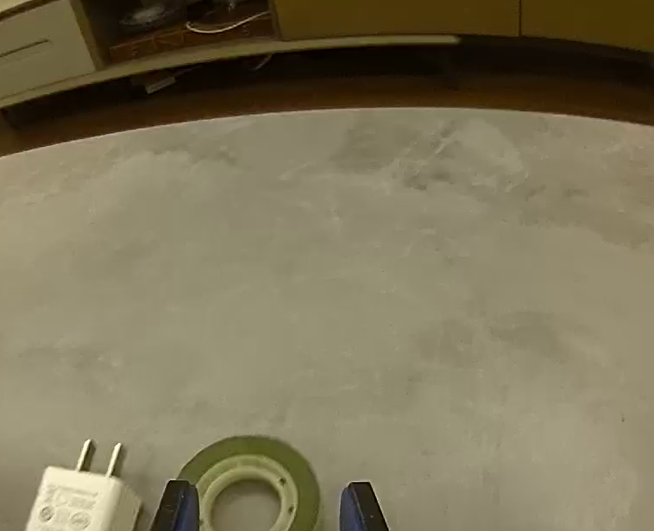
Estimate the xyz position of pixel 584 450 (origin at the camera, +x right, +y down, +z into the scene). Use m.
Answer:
(0.089, 0.058, 0.158)

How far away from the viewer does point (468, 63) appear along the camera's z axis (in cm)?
136.7

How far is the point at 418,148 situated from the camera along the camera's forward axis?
11.55 inches

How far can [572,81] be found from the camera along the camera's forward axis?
130.4cm

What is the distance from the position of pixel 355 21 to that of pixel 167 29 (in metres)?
0.50

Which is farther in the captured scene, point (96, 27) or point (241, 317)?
point (96, 27)

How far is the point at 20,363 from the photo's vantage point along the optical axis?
0.21 metres

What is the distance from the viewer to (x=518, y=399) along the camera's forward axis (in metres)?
0.17

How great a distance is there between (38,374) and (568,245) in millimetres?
244

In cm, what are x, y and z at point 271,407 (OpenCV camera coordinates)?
(-1.9, 5.0, 18.2)

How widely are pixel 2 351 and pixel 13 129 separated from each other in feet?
5.67

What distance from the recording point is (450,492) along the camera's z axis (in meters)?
0.15

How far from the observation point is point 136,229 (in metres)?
0.27

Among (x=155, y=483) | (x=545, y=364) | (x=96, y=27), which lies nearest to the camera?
(x=155, y=483)

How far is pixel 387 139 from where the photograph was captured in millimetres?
302

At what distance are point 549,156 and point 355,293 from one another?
0.494 ft

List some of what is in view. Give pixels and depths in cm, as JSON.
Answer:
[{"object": "charger", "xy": [73, 528], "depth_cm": 13.1}, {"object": "roll", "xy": [258, 521], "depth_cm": 14.6}]

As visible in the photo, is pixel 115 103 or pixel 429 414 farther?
pixel 115 103
